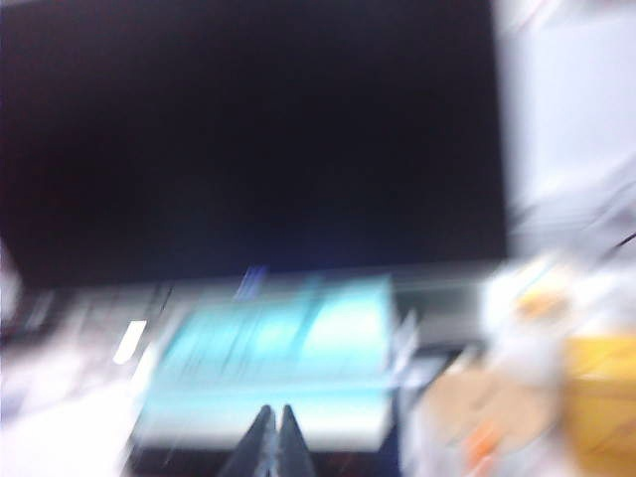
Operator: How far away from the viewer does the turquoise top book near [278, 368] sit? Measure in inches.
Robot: ~17.5 in
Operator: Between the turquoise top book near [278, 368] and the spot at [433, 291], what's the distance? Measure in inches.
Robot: ~11.0 in
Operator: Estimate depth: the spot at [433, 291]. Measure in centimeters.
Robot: ~63.3 cm
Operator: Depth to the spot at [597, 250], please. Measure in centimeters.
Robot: ~54.2 cm
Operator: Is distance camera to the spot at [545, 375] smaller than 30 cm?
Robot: no
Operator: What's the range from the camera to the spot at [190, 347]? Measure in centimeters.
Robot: ~50.4 cm
